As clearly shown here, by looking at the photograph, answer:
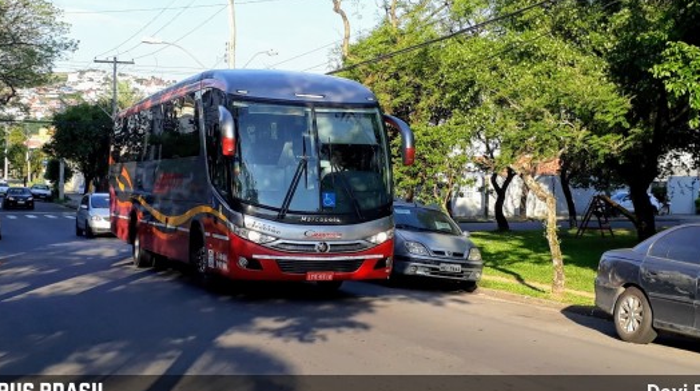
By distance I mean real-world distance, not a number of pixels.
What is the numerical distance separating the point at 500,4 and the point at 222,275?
1332cm

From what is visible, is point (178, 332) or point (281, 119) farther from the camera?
point (281, 119)

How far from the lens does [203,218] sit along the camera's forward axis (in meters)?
14.3

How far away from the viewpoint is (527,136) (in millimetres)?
16963

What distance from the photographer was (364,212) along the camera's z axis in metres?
13.5

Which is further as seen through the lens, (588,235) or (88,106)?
(88,106)

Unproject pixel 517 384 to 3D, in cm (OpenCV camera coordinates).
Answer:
(158, 178, 805)

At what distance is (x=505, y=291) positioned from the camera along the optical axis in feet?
52.8

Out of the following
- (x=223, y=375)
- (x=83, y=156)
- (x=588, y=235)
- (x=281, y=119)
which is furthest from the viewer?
(x=83, y=156)

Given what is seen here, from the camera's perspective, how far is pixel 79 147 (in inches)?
2714

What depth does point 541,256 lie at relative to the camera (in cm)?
2467

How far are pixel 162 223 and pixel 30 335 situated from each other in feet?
21.2

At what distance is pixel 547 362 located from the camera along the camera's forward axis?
9.23m

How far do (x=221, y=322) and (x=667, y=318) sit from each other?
572cm

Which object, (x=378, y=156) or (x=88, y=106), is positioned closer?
(x=378, y=156)

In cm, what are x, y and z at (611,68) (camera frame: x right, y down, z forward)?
(573, -279, 1871)

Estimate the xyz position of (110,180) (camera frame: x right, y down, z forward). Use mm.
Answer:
(-6825, -418, 24033)

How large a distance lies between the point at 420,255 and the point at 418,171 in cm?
764

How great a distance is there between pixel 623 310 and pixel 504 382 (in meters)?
3.48

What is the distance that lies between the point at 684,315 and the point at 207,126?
817cm

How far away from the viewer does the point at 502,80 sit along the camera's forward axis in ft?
59.8

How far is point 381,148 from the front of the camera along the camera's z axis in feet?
46.0

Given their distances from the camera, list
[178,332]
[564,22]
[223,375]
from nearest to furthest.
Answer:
1. [223,375]
2. [178,332]
3. [564,22]
